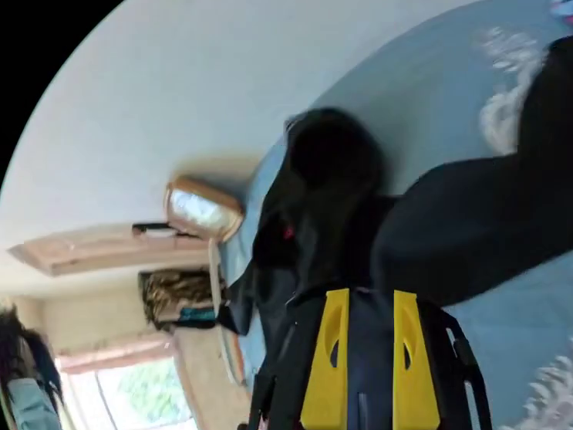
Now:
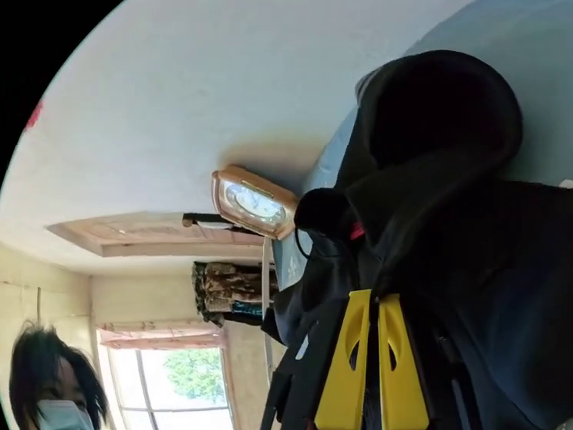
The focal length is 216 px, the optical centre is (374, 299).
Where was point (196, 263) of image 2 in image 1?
[141, 273]
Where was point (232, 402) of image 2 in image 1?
[196, 410]
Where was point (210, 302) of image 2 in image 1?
[158, 311]
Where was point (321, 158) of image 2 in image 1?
[259, 170]
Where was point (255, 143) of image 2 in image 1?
[204, 162]
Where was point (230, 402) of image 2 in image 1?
[194, 411]
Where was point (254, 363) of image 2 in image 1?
[209, 368]
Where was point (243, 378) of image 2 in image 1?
[200, 384]
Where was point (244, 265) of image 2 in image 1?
[187, 271]
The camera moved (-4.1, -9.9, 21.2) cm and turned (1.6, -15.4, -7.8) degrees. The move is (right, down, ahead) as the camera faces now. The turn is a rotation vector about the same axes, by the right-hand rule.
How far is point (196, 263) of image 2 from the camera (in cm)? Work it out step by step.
Same point in image 1: (141, 273)
Lens distortion: too large to triangulate
Estimated depth ≈ 137.5 cm
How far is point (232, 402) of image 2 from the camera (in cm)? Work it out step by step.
Same point in image 1: (196, 410)
Lens distortion: too large to triangulate
Estimated depth ≈ 188.3 cm
